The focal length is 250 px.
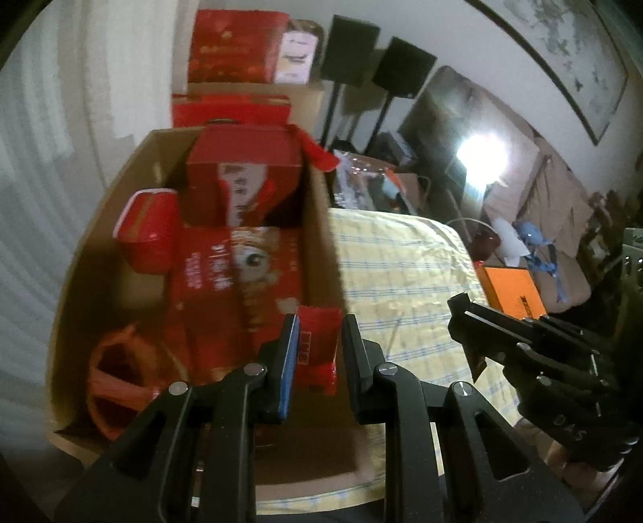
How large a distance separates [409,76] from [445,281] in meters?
0.779

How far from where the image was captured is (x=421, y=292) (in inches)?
13.95

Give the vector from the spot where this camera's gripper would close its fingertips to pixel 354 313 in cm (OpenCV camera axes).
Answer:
(4.4, 3.3, 17.6)

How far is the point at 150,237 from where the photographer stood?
0.207m

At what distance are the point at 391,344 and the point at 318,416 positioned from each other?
0.132 meters

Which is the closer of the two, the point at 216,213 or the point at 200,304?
the point at 200,304

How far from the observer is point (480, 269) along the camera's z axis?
16.61 inches

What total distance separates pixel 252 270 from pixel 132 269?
0.159 metres

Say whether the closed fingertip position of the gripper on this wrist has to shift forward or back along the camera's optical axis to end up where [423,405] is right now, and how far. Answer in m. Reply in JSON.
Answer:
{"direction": "back", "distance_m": 0.071}

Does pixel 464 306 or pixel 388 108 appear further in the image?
pixel 388 108

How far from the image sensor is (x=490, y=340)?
0.106 meters

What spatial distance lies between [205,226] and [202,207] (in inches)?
1.17

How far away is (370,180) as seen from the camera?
2.522 feet

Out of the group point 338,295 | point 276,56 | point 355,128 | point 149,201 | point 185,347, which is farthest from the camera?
point 355,128

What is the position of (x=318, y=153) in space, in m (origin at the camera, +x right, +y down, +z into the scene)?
(-0.001, -0.120, 0.266)

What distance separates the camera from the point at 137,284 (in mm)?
243

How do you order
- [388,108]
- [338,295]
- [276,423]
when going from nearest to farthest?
[276,423]
[338,295]
[388,108]

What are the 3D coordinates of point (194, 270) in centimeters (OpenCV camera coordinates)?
(-13.1, 1.2, 23.7)

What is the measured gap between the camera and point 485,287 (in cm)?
40.4

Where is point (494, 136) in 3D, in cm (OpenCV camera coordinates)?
(73.6, -51.7, 75.5)

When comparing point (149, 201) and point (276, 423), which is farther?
point (149, 201)

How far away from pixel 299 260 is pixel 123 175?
0.760 feet

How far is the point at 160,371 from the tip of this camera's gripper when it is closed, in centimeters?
12.9

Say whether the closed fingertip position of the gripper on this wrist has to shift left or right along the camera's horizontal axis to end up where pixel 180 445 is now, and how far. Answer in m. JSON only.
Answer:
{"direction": "left", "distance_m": 0.037}

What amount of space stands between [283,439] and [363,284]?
0.221 m

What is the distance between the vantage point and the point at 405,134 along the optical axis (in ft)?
3.377

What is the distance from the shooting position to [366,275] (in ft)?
1.137
